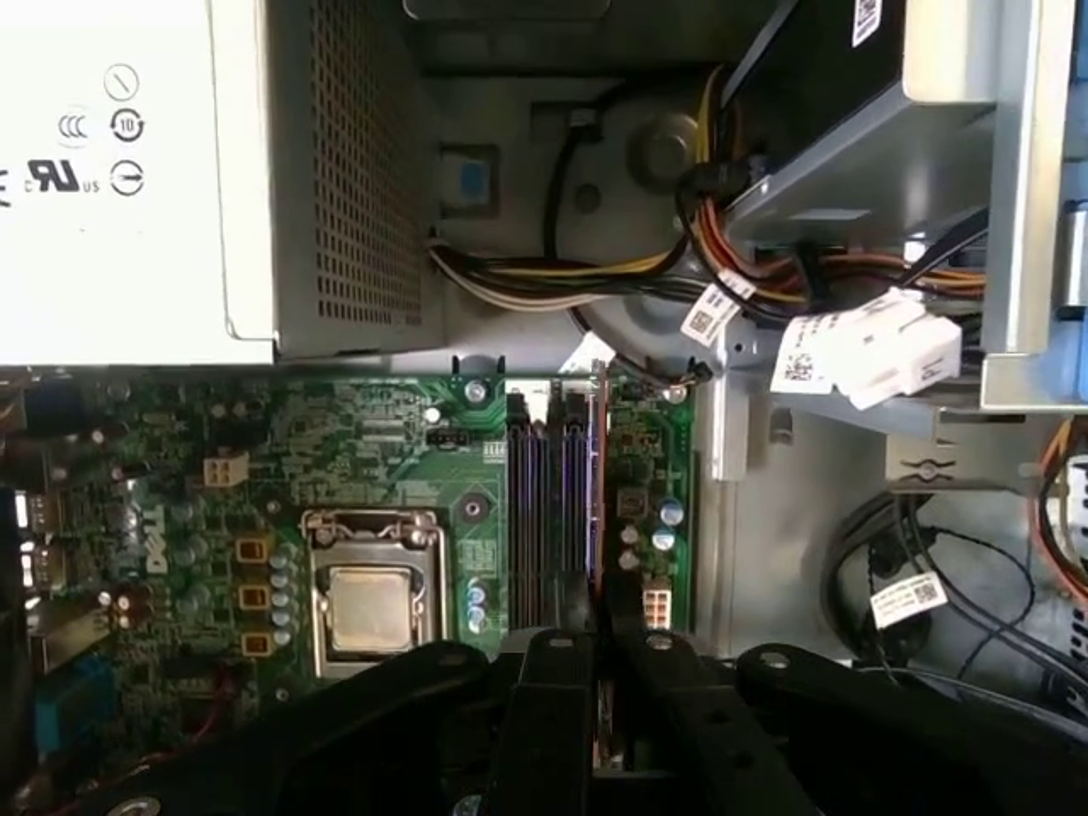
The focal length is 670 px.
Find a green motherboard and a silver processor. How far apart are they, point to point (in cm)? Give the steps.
Green motherboard: pixel (189, 441), depth ≈ 24.9 cm
Silver processor: pixel (371, 607), depth ≈ 24.9 cm
Difference in the image plane ≈ 9.2 cm
Depth difference = 24.9 - 24.9 = 0.0 cm
Total distance = sqrt(difference in the image plane^2 + depth difference^2) = sqrt(9.2^2 + 0.0^2) = 9.2 cm
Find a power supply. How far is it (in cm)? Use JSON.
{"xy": [136, 169], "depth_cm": 9.9}
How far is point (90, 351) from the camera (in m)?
0.10
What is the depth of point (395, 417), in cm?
24.7
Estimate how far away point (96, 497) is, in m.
0.25
